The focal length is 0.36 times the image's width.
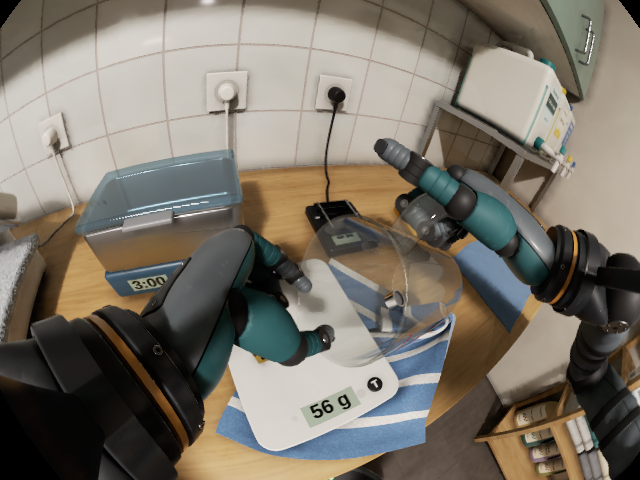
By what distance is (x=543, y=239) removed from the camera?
0.328 ft

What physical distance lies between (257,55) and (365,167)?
0.423 meters

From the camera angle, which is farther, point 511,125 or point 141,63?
point 511,125

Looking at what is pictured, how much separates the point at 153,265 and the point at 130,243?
4.8cm

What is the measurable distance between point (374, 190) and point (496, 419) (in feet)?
5.204

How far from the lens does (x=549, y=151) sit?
344 mm

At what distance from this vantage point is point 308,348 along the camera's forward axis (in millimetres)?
122

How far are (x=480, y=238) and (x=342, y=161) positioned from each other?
0.548 metres

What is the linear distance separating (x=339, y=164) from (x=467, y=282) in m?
0.449

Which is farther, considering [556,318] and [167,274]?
[556,318]

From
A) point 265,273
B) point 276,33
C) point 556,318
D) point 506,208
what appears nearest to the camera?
point 506,208

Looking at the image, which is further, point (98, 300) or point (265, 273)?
point (98, 300)

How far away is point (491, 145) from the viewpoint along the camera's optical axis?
2.680ft

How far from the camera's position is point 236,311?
88 millimetres

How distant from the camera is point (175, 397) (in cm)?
4.5

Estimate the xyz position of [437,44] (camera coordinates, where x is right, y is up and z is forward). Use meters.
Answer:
(0.326, 0.542, 0.417)

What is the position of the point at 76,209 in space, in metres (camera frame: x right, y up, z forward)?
(-0.608, 0.076, 0.342)

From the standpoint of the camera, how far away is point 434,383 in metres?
0.202

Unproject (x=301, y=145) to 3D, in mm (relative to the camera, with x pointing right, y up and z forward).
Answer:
(-46, 235, 540)

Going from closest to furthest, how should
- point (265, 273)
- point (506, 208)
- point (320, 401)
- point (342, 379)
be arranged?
point (506, 208), point (265, 273), point (320, 401), point (342, 379)

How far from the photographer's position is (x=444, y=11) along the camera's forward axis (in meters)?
0.337

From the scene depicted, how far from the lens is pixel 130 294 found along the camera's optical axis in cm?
24.3

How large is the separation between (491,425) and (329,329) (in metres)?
1.603
